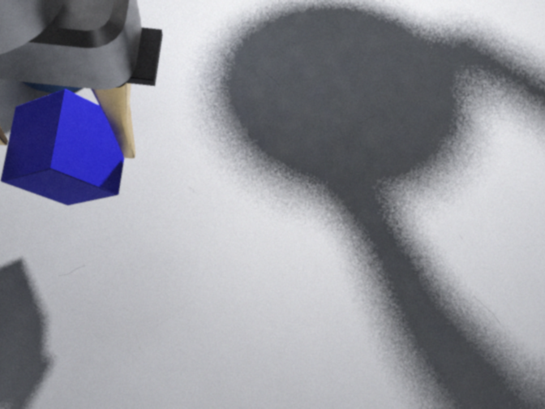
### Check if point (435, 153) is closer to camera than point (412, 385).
No

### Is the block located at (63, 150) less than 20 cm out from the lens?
No

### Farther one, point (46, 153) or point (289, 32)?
Point (289, 32)

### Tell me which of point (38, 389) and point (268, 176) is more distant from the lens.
Point (268, 176)

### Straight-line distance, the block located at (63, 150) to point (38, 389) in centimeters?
Roughly 14.2 cm

